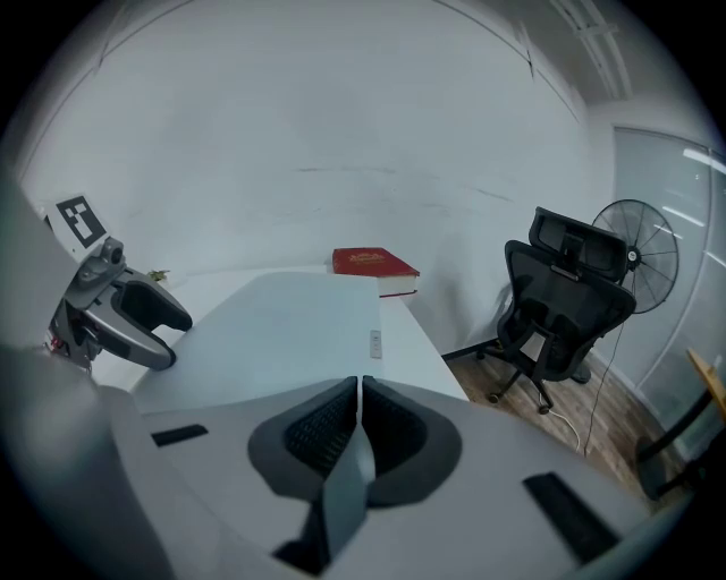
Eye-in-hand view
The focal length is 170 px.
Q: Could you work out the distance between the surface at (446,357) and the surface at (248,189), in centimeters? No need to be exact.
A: 136 centimeters
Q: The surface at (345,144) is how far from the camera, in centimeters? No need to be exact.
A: 45 centimeters
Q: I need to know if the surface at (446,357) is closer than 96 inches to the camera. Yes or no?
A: yes
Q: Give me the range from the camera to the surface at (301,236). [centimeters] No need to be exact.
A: 55 centimeters
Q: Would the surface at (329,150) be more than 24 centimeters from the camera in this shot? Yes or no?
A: yes
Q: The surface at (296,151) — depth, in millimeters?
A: 430 millimeters
